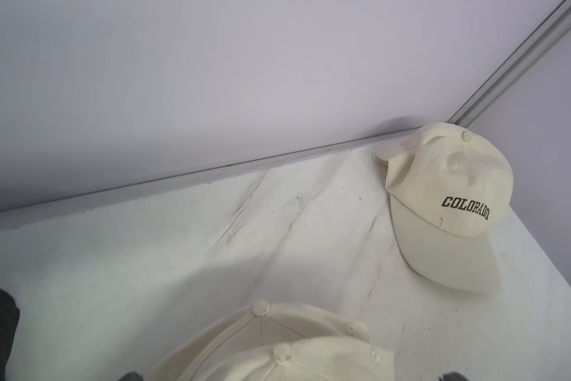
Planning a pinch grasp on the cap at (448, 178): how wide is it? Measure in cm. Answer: 18
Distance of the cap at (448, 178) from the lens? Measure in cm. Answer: 39
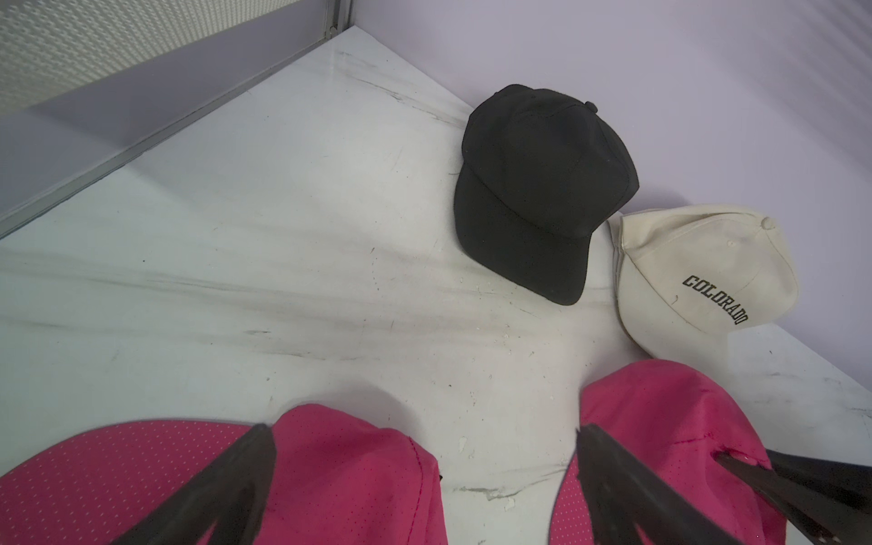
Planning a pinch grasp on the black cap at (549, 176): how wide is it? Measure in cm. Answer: 19
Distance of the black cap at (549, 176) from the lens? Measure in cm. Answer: 32
